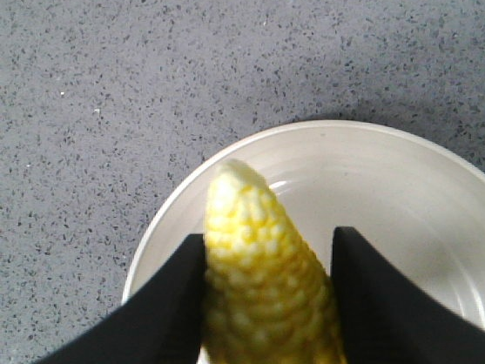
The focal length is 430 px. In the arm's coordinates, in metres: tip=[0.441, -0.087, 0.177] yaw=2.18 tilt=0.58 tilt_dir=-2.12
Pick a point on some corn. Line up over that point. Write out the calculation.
Corn: at (270, 308)
Where the gripper would land: (270, 258)
Error right in the picture ≈ 0.004 m
Error up in the picture ≈ -0.010 m
Picture right, in the arm's axes = (cos(yaw), sin(yaw)) = (cos(2.18), sin(2.18)) = (-0.572, 0.820)
Picture up, in the arm's axes = (-sin(yaw), cos(yaw)) = (-0.820, -0.572)
Move = error right · picture right + error up · picture up = 0.004 · (-0.572, 0.820) + (-0.010) · (-0.820, -0.572) = (0.006, 0.009) m
New position = tip + move = (0.441, -0.087) + (0.006, 0.009) = (0.447, -0.078) m
Distance to move = √(0.006² + 0.009²) = 0.011 m
Lined up to begin with (within 0.02 m)? 0.011 < 0.02, so yes
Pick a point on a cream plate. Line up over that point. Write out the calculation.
Cream plate: at (430, 212)
Where the gripper would land: (270, 258)
Error right in the picture ≈ 0.054 m
Error up in the picture ≈ 0.014 m
Picture right, in the arm's axes = (cos(yaw), sin(yaw)) = (cos(2.18), sin(2.18)) = (-0.572, 0.820)
Picture up, in the arm's axes = (-sin(yaw), cos(yaw)) = (-0.820, -0.572)
Move = error right · picture right + error up · picture up = 0.054 · (-0.572, 0.820) + 0.014 · (-0.820, -0.572) = (-0.042, 0.036) m
New position = tip + move = (0.441, -0.087) + (-0.042, 0.036) = (0.399, -0.051) m
Distance to move = √((-0.042)² + 0.036²) = 0.055 m
Lined up to begin with (within 0.02 m)? 0.055 ≥ 0.02, so no
